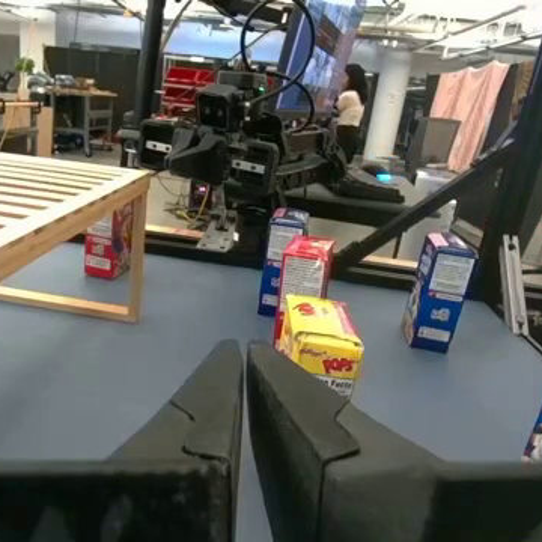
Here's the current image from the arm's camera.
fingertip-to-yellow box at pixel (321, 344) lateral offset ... right by 5.8 cm
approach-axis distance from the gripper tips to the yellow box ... 15.0 cm
